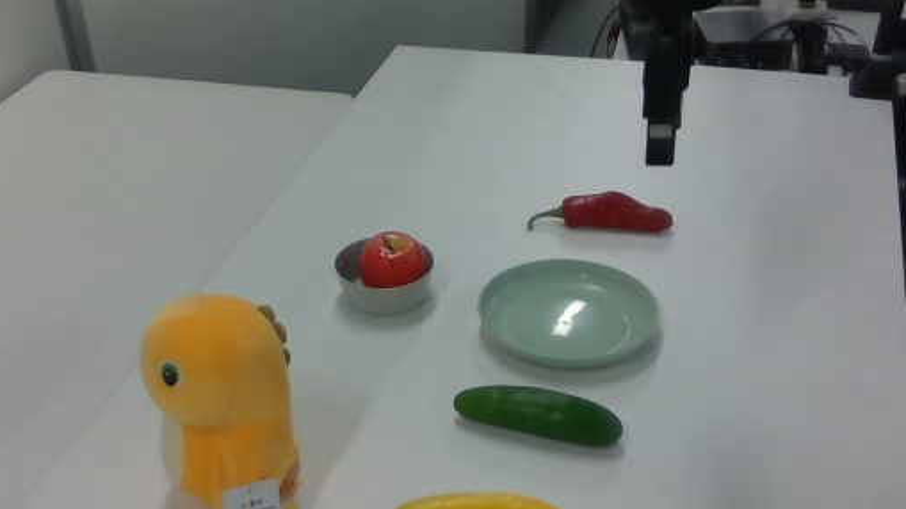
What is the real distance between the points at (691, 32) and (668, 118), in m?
0.094
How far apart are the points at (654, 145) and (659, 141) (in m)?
0.005
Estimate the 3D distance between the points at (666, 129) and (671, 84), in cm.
4.2
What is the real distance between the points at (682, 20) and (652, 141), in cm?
9.2
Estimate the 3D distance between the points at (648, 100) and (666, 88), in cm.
1.5
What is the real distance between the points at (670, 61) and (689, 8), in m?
0.048
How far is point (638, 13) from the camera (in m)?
0.832
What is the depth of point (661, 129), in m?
0.842
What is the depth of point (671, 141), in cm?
85.1
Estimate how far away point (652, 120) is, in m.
0.827
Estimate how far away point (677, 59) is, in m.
0.802
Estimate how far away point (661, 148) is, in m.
0.850
